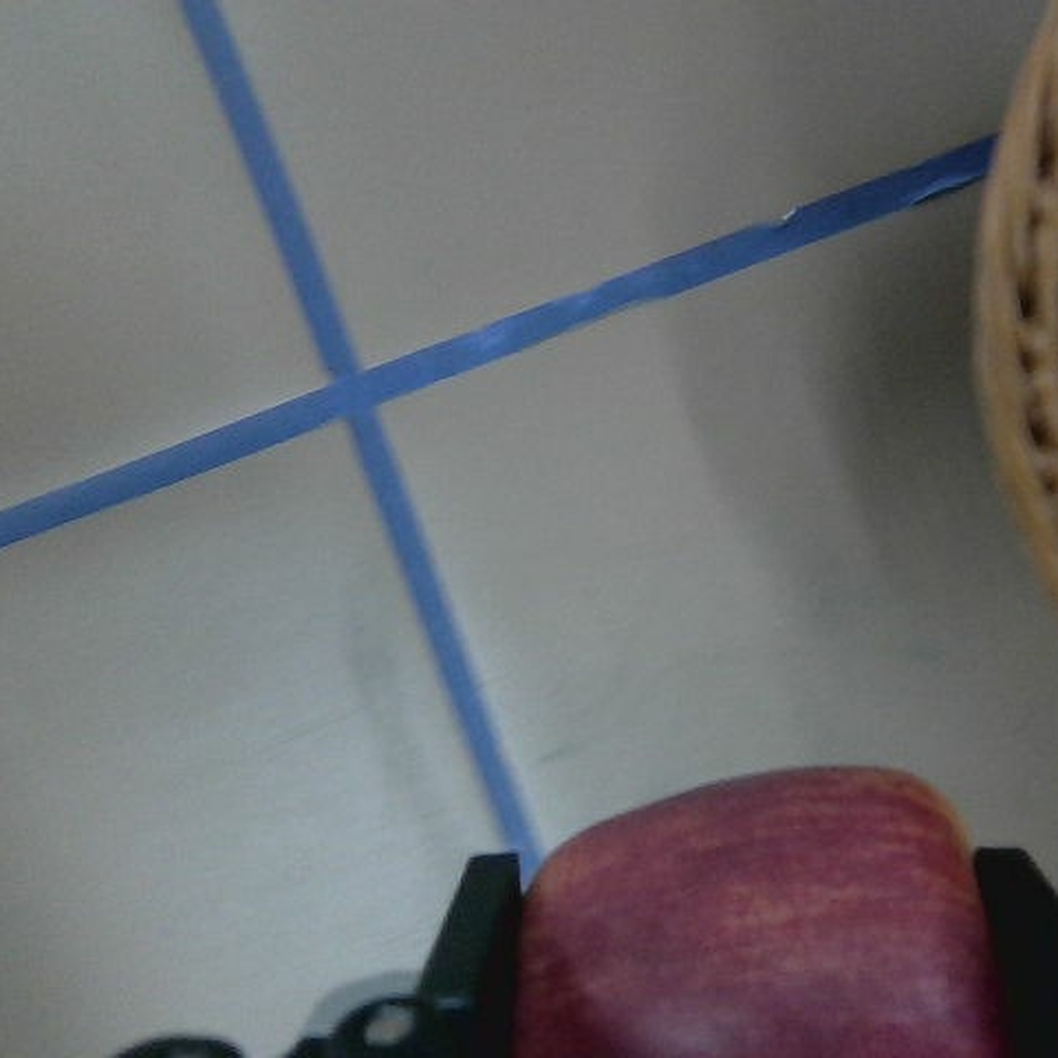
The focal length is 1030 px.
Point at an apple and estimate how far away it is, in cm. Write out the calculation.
Position in the image: (779, 913)
Opposite edges: (525, 912), (981, 912)
Span in pixels = 981 - 525 = 456 px
True span ≈ 5.9 cm
Distance from the camera = focal length × true span / span in pixels = 1030 × 5.9 / 456 = 13.3 cm
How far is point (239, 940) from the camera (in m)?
0.319
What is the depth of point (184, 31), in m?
0.271
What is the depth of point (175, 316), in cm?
28.5
